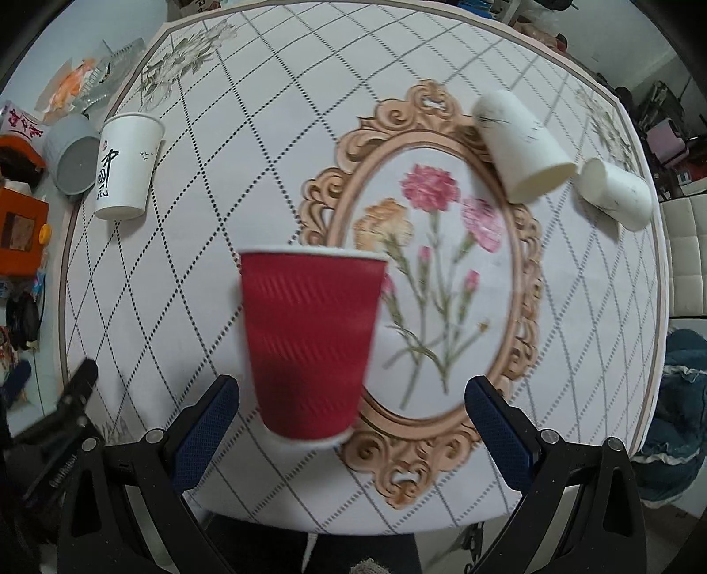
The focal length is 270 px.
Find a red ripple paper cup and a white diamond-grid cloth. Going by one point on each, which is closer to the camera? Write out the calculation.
Red ripple paper cup: pixel (310, 301), depth: about 12.0 cm
White diamond-grid cloth: pixel (256, 90), depth: about 19.8 cm
Comparison: 12.0 < 19.8
Closer: red ripple paper cup
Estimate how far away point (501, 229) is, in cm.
20.1
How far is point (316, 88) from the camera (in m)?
0.200
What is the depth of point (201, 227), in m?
0.195
